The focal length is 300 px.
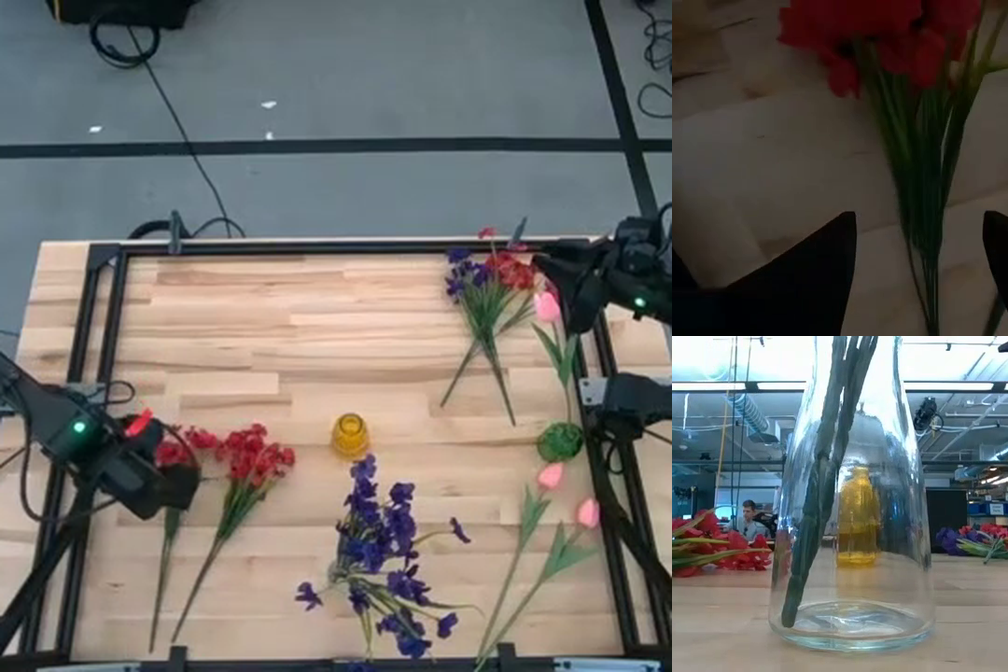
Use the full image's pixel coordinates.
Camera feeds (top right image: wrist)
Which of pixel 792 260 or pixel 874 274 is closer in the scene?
pixel 792 260

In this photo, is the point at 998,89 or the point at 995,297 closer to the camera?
the point at 998,89

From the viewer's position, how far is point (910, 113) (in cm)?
14.2

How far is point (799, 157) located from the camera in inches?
6.67

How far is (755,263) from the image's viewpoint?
19.5cm

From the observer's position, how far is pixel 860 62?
122 mm

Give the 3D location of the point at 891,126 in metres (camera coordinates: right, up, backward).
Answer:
(0.025, 0.020, -0.144)

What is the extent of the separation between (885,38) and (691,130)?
10.9 centimetres

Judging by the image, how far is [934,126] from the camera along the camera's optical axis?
149 millimetres

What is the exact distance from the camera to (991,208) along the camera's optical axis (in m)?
0.182

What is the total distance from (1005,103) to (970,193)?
2.28 inches

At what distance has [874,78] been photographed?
0.128 m

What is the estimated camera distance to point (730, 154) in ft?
0.555

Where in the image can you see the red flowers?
[872, 37]

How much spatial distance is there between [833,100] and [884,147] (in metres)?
0.037

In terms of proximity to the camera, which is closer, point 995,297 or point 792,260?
point 792,260

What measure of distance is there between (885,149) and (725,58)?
90mm

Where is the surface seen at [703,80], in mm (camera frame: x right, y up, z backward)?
(-63, 41, -155)
